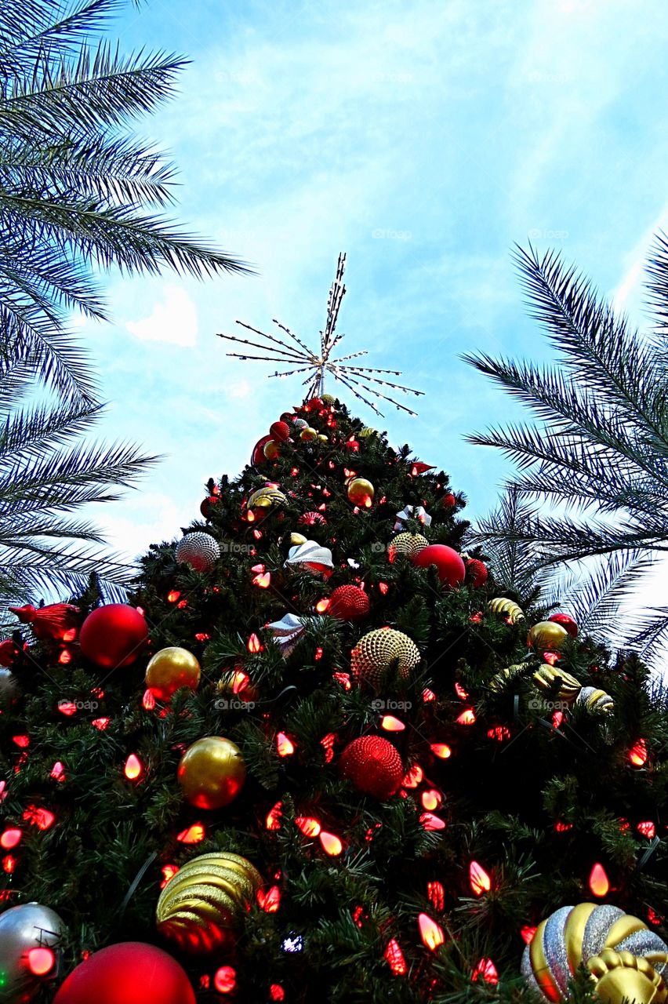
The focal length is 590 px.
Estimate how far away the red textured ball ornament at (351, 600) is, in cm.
221.3
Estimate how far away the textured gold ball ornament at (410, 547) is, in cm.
300.4
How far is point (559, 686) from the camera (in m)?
1.820
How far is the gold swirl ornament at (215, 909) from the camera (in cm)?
115.0
